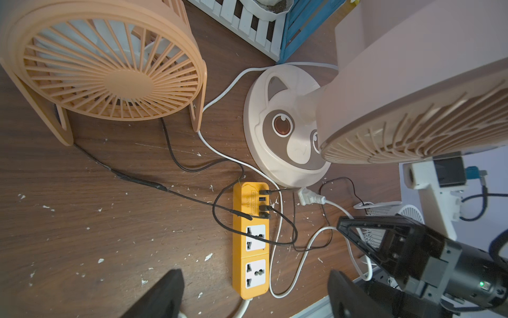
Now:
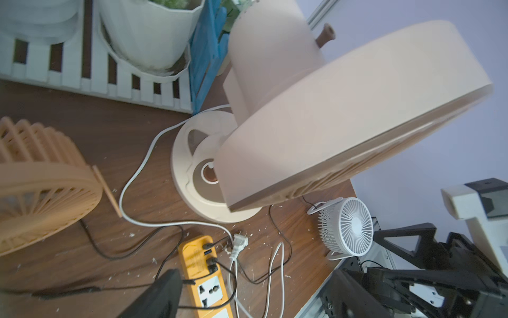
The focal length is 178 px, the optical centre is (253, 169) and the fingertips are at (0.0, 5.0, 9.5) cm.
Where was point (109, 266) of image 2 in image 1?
[174, 174]
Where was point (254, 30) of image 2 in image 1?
out of view
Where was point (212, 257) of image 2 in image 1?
[265, 205]
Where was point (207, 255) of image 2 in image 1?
[261, 202]
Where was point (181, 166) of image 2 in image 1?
[255, 106]
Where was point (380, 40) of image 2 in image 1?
out of view
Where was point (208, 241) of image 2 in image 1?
[265, 188]
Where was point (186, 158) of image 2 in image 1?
[262, 101]
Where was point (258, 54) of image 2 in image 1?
out of view
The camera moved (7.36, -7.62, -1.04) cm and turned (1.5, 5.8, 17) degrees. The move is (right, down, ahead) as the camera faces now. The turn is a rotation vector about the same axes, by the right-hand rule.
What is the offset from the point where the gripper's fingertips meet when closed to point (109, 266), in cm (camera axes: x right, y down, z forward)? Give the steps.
Same point in image 1: (174, 174)
Lens distortion: small, but non-square pixels can throw off triangulation
Estimated depth ≈ 24.5 cm
Right of the camera ≈ -20.0 cm
Down from the camera ≈ 12.4 cm
Offset = (right, down, depth) - fingertips = (-20.0, 12.4, 24.5) - (0.0, 5.0, 9.5) = (-20.0, 7.4, 15.0) cm
Would closing now pinch that exact spot? no
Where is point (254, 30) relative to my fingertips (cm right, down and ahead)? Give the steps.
Same point in image 1: out of view, so can't triangulate
Estimated depth ≈ 17.2 cm
Right of the camera ≈ 0.0 cm
Down from the camera ≈ -12.6 cm
Offset = (right, down, depth) - fingertips = (0.0, -12.6, 17.2) - (0.0, 5.0, 9.5) = (0.0, -17.6, 7.7) cm
Would closing now pinch that exact spot? no
